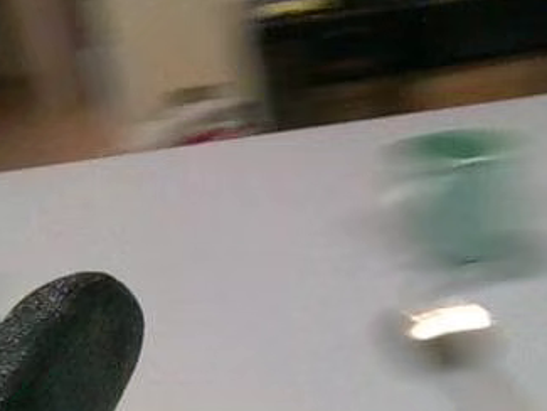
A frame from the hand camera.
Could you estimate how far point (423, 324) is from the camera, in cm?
42.2cm.
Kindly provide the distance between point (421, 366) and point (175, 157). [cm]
53.9cm.
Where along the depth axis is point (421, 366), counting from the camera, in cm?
38.5cm.
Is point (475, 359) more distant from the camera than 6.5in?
Yes.
